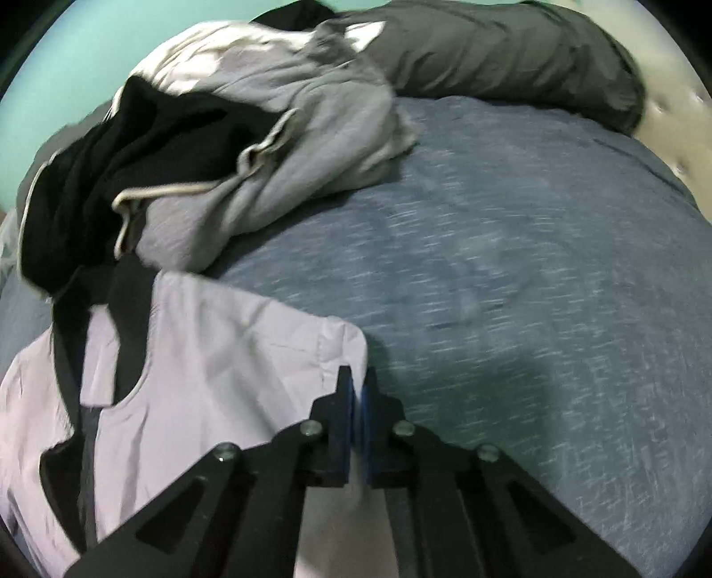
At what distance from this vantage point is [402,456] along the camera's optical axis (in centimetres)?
7.0

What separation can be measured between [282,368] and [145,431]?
0.354 feet

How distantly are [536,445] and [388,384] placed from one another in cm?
8.9

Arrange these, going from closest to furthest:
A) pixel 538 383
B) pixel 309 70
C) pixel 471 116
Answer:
1. pixel 538 383
2. pixel 309 70
3. pixel 471 116

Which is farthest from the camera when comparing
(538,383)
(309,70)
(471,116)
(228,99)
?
(471,116)

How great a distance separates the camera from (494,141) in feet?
0.82

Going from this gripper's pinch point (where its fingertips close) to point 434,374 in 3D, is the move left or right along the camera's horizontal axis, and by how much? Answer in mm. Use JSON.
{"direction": "right", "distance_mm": 41}

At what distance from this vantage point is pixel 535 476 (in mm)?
93

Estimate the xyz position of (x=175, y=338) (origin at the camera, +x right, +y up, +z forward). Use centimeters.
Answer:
(-10.6, -2.2, 13.8)

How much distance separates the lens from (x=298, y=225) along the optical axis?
202 millimetres

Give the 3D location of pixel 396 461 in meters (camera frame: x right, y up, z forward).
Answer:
(0.013, -0.046, 0.069)

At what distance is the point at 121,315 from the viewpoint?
0.488 ft

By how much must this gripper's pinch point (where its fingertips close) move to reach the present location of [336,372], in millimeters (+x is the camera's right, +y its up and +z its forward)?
(-9, 3, -5)

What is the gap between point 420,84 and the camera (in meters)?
0.31

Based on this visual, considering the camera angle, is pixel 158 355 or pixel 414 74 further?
pixel 414 74

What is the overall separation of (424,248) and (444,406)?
0.339 feet

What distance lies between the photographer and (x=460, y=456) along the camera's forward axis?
0.217 ft

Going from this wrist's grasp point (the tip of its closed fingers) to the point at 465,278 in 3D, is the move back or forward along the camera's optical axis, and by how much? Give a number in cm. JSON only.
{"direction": "forward", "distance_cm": 3.1}

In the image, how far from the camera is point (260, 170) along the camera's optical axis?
166 millimetres

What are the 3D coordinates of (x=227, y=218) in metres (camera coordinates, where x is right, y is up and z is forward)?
(-0.086, 0.057, 0.167)

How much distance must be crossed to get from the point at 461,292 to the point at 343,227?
0.315 feet

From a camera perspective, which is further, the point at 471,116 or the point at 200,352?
the point at 471,116

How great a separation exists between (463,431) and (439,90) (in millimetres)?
458

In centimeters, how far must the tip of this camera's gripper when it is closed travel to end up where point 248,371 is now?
5.6

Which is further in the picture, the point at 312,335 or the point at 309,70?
the point at 309,70

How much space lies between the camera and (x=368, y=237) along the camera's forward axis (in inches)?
7.36

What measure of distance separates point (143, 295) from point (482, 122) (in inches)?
16.47
